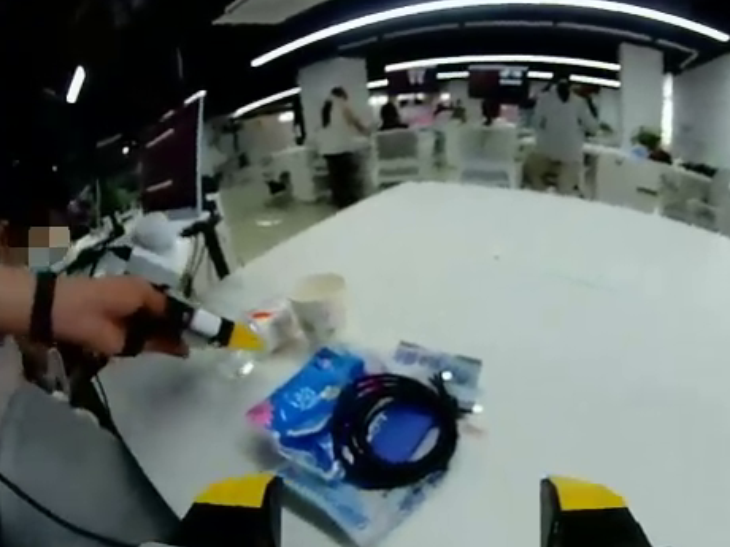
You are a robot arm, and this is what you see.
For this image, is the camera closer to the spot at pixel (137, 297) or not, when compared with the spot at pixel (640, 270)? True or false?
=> True.
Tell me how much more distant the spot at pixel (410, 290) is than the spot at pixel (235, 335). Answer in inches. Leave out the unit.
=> 6.5
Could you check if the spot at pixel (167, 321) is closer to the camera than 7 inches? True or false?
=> False.
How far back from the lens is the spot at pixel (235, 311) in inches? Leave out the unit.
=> 21.5
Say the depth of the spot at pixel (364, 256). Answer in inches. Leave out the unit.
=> 26.1
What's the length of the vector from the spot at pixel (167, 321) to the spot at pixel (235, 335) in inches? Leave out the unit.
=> 3.2
